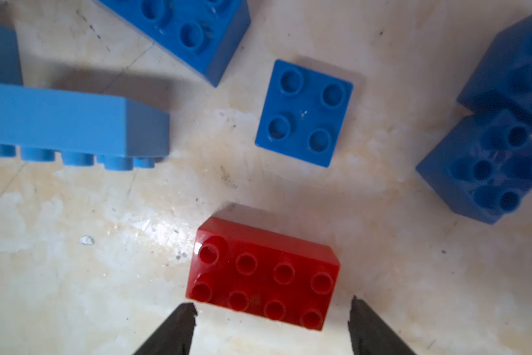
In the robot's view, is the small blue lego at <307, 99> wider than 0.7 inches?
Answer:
yes
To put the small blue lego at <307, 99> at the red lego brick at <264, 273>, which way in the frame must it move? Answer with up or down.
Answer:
down
